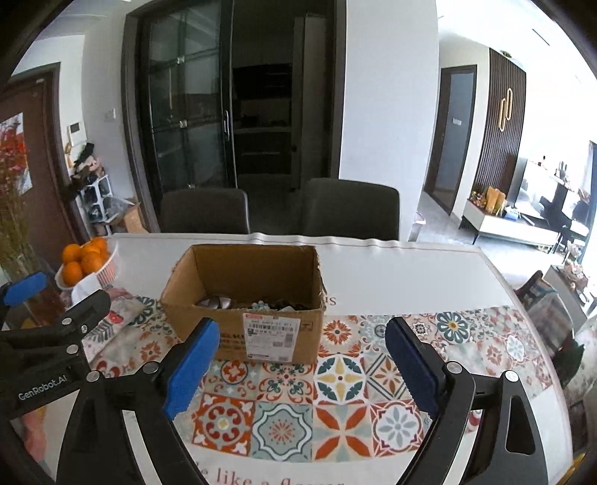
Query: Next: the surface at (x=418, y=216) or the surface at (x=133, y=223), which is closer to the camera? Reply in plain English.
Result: Going with the surface at (x=133, y=223).
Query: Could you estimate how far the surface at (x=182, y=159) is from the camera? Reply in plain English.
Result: About 146.7cm.
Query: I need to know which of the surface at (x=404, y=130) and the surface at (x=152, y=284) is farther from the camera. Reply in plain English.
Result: Probably the surface at (x=404, y=130).
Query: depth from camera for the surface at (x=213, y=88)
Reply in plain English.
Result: Around 114.8cm.
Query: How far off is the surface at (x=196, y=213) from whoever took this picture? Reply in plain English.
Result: Approximately 74.8cm.
